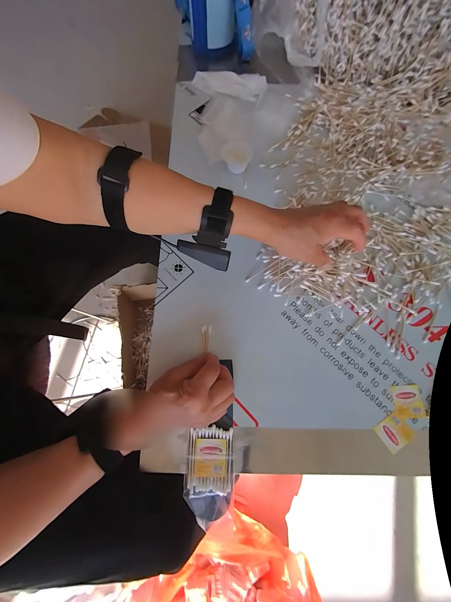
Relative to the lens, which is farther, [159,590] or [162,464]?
[159,590]

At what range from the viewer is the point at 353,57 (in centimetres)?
44.3

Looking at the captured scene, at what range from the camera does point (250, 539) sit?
1.933 ft

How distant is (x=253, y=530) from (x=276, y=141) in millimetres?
921

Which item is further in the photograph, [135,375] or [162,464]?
[135,375]

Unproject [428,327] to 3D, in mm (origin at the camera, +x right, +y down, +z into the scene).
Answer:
(317, 41, 362)

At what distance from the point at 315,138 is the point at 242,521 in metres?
0.932

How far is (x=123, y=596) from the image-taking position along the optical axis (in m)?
0.465

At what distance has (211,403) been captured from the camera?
0.291 m

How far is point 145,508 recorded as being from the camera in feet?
0.950

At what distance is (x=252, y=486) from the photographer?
2.245ft

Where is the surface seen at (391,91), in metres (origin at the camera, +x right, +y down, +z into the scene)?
(0.324, -0.410, 0.455)

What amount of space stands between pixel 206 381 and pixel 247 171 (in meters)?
0.376

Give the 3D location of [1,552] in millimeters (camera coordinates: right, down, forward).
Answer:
(-188, 211, 195)

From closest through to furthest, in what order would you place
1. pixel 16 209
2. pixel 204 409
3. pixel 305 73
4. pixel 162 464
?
pixel 16 209
pixel 204 409
pixel 162 464
pixel 305 73

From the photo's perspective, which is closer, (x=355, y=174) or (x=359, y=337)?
(x=359, y=337)

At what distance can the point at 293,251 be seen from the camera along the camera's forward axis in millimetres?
289

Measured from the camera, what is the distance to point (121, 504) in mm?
289

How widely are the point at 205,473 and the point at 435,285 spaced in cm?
44.3

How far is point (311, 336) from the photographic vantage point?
36.0 centimetres

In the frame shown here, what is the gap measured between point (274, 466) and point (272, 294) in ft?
0.787

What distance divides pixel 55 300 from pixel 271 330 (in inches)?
13.73

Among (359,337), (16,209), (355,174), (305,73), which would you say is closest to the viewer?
(16,209)
